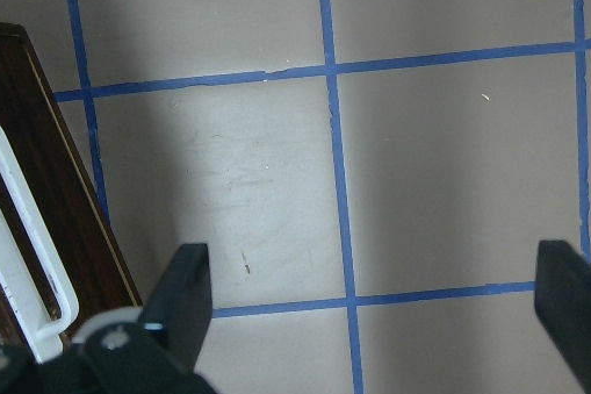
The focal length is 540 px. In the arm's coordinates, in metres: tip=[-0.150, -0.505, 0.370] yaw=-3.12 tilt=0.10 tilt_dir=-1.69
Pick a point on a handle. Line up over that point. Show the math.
Handle: pixel (41, 331)
Where the gripper would land: (349, 118)
Gap right in the image ~ -0.219 m
Gap up in the image ~ -0.128 m
Image right, in the arm's axes = (cos(yaw), sin(yaw)) = (cos(-3.12), sin(-3.12)) = (-1.000, -0.022)
Image up, in the arm's axes = (-sin(yaw), cos(yaw)) = (0.022, -1.000)
Move = gap right * image right + gap up * image up = -0.219 * (-1.000, -0.022) + (-0.128) * (0.022, -1.000) = (0.216, 0.133) m
Target = tip + move = (-0.150, -0.505) + (0.216, 0.133) = (0.066, -0.372) m
Length of the move = sqrt(0.216**2 + 0.133**2) = 0.254 m
Lined up before the move (within 0.02 m)? 0.254 >= 0.02, so no
